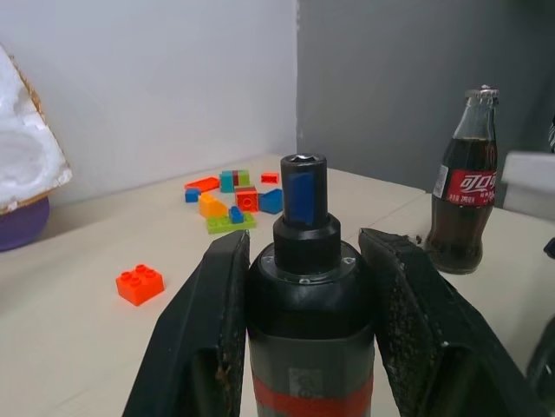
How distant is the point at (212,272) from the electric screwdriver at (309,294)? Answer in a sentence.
It's about 2.2 centimeters.

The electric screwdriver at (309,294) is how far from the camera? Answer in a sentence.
Its depth is about 7.6 centimeters.

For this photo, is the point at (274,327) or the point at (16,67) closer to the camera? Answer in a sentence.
I'd say the point at (274,327).

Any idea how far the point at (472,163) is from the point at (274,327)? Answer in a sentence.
I get 30.3 centimeters.

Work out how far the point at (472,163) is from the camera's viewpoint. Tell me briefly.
About 31.1 centimeters from the camera.

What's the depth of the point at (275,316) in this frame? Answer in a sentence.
I'd estimate 7.8 centimeters.

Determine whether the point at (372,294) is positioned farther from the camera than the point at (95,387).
No.

